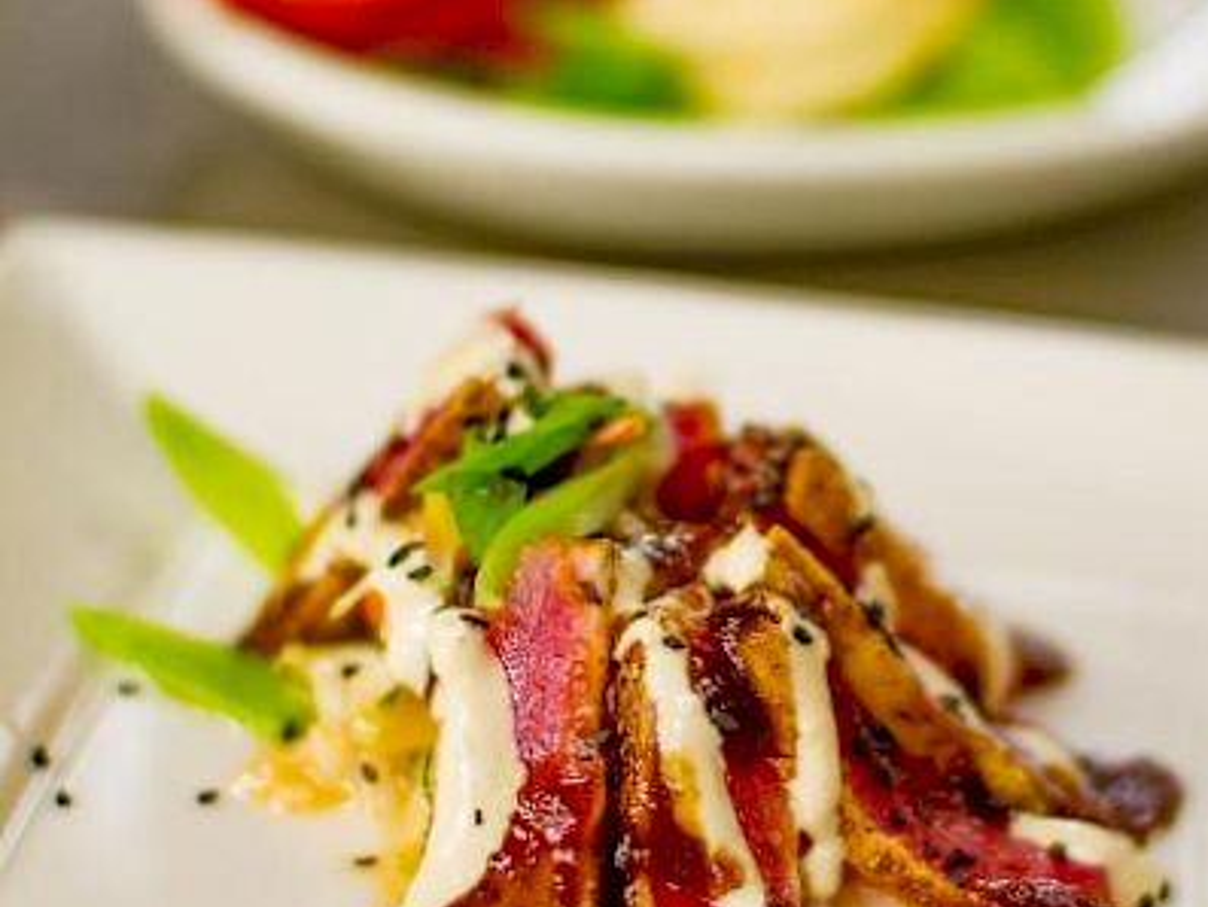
For my lab report, what is the width of the sliced green onion garnish seen at 202,671?
Answer:
0.8 centimetres
How much distance separates the camera from the seared meat slice seen at 506,835?
Answer:
38.8 centimetres
